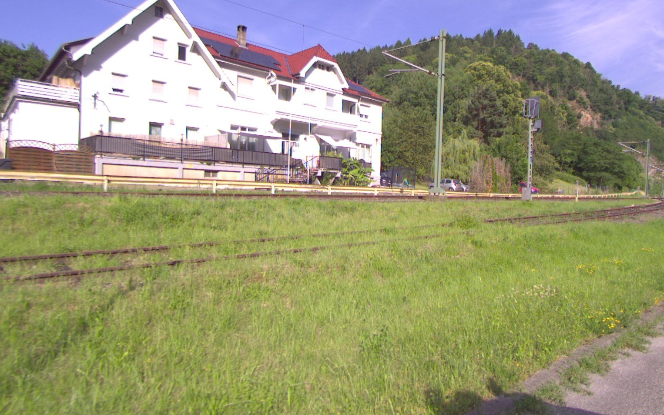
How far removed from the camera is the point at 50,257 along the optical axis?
6374 millimetres

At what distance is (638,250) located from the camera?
10062 millimetres

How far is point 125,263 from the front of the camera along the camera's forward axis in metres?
5.53

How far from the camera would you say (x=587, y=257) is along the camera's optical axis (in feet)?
29.2

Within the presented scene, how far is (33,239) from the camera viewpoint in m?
8.06

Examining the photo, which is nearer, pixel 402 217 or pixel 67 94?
pixel 402 217

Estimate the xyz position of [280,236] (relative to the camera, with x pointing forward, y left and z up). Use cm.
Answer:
(890, 105, -57)

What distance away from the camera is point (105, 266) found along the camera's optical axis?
5.48 m

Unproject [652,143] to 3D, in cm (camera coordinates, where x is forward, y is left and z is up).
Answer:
(5472, -4093, 789)

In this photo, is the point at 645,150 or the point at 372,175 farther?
the point at 645,150

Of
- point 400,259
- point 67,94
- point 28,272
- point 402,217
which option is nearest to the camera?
point 28,272

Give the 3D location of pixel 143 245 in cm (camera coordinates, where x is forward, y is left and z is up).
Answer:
(795, 345, -67)

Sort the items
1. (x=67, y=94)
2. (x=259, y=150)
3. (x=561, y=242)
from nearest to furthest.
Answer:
(x=561, y=242)
(x=67, y=94)
(x=259, y=150)

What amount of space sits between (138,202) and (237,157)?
18.2m

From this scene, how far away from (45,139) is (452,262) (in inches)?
987

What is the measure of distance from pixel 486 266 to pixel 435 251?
94cm

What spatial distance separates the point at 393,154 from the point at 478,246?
5283cm

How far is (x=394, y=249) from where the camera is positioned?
728cm

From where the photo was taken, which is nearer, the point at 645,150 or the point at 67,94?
the point at 67,94

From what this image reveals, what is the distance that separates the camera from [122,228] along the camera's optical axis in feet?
30.1

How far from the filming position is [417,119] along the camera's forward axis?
63510 millimetres

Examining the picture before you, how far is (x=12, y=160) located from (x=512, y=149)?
47.8m

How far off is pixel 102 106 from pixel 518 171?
43944 millimetres
